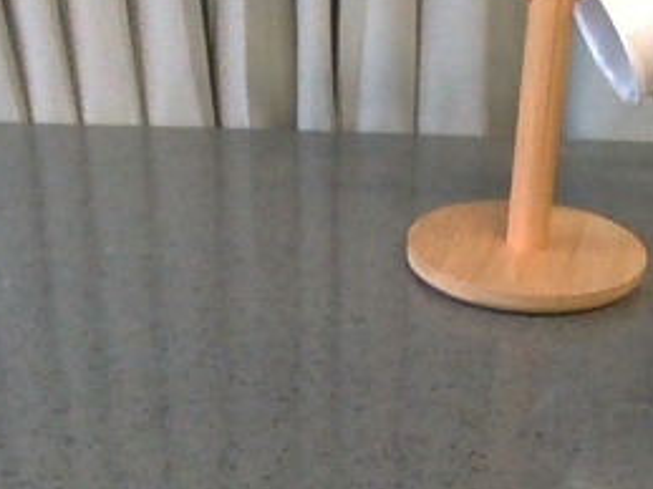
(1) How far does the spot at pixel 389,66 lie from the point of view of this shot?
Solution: 740 mm
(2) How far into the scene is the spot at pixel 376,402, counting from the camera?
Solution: 420 mm
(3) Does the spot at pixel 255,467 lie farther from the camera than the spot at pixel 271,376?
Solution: no
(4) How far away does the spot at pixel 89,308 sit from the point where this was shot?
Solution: 502 mm
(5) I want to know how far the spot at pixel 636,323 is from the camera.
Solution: 486 mm
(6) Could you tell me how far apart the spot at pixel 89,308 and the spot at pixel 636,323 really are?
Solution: 269 mm
